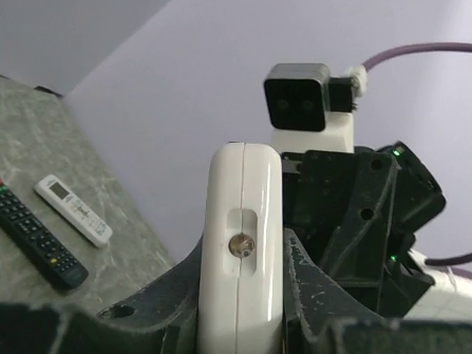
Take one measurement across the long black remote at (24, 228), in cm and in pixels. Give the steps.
Physical span ~ 4.0 cm
Edge pixels: (12, 240), (36, 218)
Apparent span = sqrt((36 - 12)**2 + (240 - 218)**2) = 33 px
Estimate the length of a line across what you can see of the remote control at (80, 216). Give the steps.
Physical span ~ 13.1 cm
Edge pixels: (41, 180), (107, 241)
Apparent span = sqrt((107 - 41)**2 + (241 - 180)**2) = 90 px
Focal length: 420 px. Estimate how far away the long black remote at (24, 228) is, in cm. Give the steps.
Distance from the camera = focal length * physical span / apparent span = 420 * 4.0 / 33 = 50.9 cm
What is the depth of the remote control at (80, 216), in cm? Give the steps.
Distance from the camera = focal length * physical span / apparent span = 420 * 13.1 / 90 = 61.1 cm
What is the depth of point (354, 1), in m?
0.798
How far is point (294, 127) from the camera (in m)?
0.295
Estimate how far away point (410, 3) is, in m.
0.783
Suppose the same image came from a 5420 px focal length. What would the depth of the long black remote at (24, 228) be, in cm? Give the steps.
Distance from the camera = focal length * physical span / apparent span = 5420 * 4.0 / 33 = 657.0 cm
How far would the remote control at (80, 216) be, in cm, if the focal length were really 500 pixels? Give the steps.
Distance from the camera = focal length * physical span / apparent span = 500 * 13.1 / 90 = 72.8 cm
